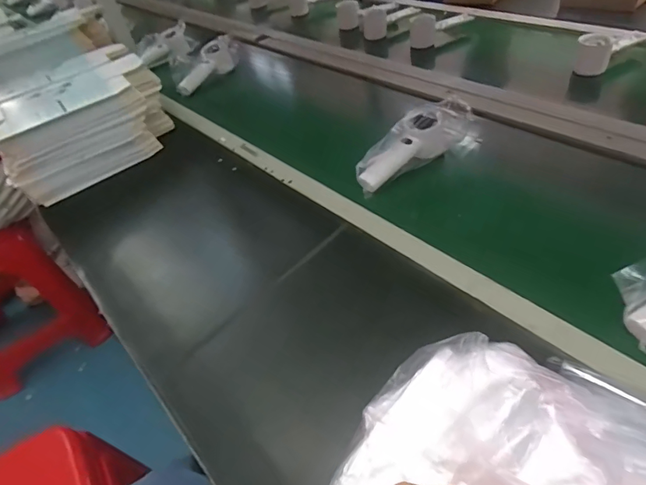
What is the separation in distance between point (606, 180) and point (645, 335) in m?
0.299

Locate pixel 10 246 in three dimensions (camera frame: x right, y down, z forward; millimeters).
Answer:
(-796, 10, 1172)

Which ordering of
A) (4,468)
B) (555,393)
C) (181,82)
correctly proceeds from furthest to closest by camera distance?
(181,82)
(4,468)
(555,393)

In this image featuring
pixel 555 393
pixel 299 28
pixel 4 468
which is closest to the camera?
pixel 555 393

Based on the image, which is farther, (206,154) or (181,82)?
(181,82)

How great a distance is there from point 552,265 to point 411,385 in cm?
37.8

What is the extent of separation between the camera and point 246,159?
28.62 inches

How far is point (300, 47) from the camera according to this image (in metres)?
1.148

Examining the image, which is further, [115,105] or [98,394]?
[98,394]

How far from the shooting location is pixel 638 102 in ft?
4.059

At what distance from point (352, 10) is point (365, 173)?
68.1 cm

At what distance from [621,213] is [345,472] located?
0.524 m

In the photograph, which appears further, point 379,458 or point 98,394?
point 98,394

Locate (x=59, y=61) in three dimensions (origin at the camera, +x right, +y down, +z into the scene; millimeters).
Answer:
(-483, -333, 839)

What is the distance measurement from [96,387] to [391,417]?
4.023 ft

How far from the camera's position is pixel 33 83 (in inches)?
30.51

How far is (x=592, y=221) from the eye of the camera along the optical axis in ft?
2.045

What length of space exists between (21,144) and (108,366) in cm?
86.6

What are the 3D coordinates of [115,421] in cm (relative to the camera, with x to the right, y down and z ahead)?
(-61.0, 52.8, 134.1)

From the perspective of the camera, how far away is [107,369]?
135.3cm

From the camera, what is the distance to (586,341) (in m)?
0.408

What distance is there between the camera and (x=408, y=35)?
3.340 feet

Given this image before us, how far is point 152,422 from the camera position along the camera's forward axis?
4.451 feet
